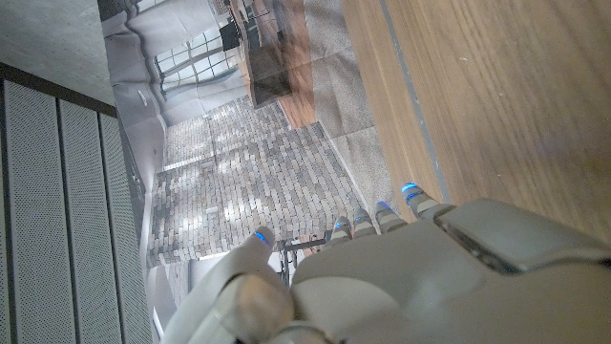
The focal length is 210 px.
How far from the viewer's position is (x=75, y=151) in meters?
1.23

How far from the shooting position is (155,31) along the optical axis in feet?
2.37

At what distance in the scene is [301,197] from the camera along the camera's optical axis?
1.946 ft

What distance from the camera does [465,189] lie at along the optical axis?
0.20 metres

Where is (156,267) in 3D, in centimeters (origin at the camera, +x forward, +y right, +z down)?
(68.8, -48.9, 25.2)

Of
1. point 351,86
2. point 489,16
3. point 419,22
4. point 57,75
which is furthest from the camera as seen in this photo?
point 57,75

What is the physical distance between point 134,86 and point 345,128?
0.74 metres

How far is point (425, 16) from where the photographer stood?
0.624ft

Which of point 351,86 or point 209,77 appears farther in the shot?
point 209,77

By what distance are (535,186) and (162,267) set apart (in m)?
0.85

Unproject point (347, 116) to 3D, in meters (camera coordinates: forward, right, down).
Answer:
(0.564, 0.108, -0.163)

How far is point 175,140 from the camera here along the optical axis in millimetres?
693

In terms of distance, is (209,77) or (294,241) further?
(209,77)

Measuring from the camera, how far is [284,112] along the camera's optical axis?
0.61 metres

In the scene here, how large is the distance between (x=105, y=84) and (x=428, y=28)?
5.814 feet

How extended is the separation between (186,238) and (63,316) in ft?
3.10

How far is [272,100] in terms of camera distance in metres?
0.61

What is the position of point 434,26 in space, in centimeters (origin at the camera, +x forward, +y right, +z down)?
(17.9, 10.9, -12.2)

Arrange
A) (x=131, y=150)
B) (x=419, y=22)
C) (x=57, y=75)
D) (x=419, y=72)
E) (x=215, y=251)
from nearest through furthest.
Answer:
(x=419, y=22)
(x=419, y=72)
(x=215, y=251)
(x=131, y=150)
(x=57, y=75)

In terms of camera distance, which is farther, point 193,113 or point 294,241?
point 193,113

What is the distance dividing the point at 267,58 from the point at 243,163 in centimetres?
29.6

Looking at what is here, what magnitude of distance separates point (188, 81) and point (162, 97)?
107mm

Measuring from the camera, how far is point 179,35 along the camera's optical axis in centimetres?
70.1
